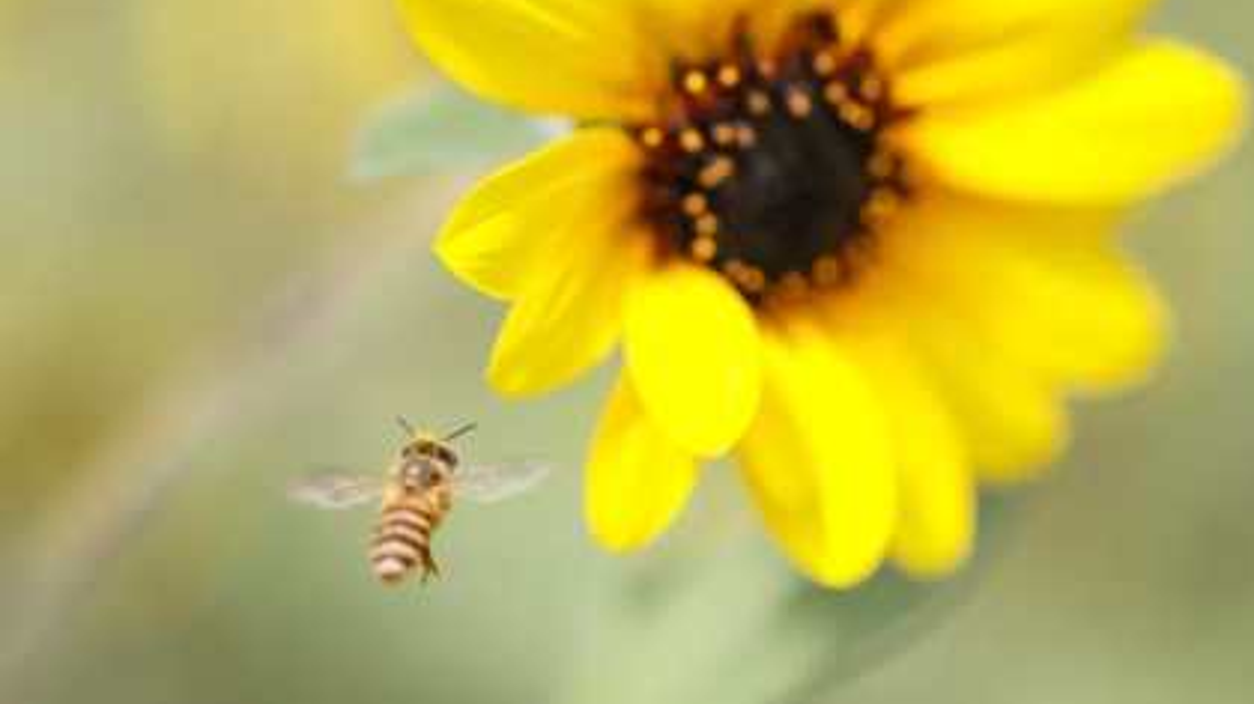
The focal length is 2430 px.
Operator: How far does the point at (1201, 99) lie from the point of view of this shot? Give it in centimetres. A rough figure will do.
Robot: 19 centimetres
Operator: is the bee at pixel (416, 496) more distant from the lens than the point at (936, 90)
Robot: no
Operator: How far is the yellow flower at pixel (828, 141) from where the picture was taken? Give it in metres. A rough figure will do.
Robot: 0.20 metres
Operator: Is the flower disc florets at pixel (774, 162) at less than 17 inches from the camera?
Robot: yes
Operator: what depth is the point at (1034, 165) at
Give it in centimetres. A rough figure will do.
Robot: 19 centimetres
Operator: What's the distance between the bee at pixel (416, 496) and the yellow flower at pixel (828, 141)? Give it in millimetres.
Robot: 49 millimetres
